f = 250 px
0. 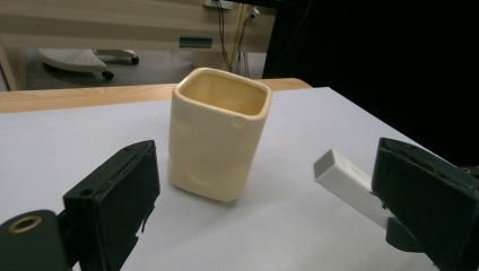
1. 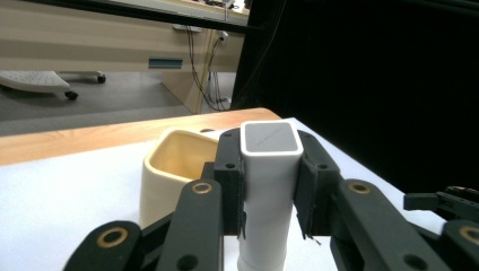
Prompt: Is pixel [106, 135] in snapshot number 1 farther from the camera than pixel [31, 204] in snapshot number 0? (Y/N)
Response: Y

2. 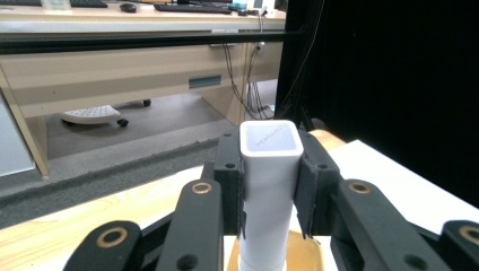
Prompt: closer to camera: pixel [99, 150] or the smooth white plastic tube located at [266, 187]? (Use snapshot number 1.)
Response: The smooth white plastic tube located at [266, 187]

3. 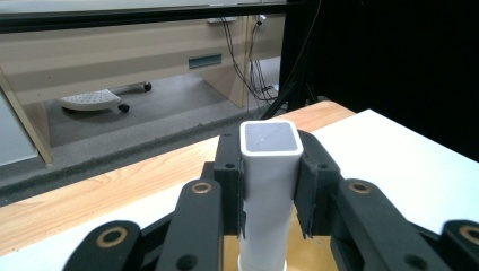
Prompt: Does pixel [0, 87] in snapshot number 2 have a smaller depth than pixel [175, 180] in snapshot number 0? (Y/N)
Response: N

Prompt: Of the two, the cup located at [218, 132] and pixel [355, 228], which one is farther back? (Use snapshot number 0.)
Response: Pixel [355, 228]

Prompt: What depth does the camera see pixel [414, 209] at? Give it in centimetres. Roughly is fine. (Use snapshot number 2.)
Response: 40 centimeters

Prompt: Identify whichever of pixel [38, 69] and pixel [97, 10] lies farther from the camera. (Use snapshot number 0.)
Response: Pixel [38, 69]

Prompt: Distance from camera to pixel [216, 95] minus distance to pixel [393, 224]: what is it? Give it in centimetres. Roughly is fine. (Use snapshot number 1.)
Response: 198 centimeters

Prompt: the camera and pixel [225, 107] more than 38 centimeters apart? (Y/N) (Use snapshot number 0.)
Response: N

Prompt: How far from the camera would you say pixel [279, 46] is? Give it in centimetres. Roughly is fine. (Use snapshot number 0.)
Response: 145 centimeters

